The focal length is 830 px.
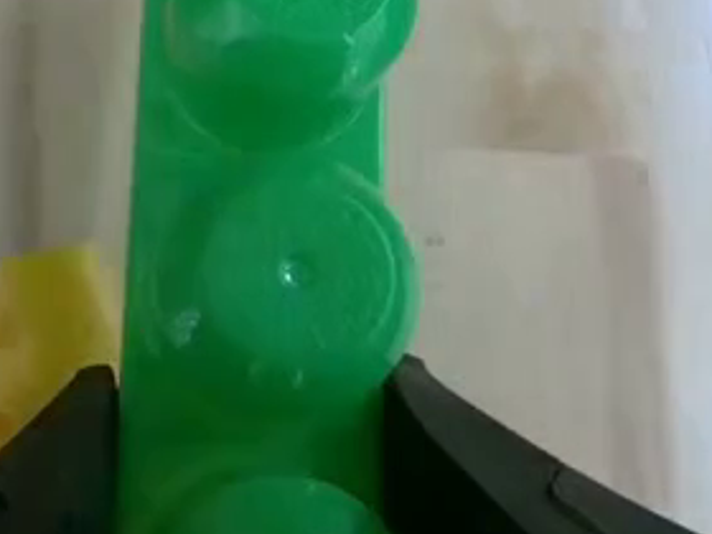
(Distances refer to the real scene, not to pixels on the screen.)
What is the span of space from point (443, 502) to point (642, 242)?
106mm

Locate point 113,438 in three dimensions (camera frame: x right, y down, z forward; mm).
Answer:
(-25, 18, 83)

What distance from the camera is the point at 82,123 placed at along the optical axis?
0.139 m

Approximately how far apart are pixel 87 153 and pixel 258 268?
0.071 metres

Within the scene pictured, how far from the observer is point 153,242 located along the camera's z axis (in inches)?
3.39

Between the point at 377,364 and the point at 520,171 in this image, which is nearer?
the point at 377,364

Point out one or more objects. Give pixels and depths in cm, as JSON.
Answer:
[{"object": "long green brick", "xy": [273, 278], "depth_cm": 8.2}]

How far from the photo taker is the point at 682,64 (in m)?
0.181

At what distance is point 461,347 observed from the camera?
157mm

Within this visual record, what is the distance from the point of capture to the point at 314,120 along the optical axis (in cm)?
9.0

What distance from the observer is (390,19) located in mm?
88

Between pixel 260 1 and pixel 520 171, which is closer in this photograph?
pixel 260 1

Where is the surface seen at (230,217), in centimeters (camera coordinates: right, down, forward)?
(-1.3, -0.5, 8.2)

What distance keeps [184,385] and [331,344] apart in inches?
0.61

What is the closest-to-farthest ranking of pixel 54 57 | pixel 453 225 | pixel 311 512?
pixel 311 512
pixel 54 57
pixel 453 225

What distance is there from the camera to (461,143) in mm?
163

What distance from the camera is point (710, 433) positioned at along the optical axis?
171 millimetres

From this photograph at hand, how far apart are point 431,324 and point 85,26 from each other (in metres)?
0.082
